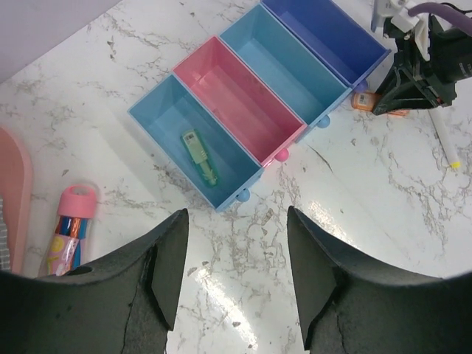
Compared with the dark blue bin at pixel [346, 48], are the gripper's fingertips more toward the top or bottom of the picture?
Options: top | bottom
bottom
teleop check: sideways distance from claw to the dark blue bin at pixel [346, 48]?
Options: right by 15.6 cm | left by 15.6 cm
right by 15.6 cm
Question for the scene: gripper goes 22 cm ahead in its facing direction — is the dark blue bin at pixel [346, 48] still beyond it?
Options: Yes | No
Yes
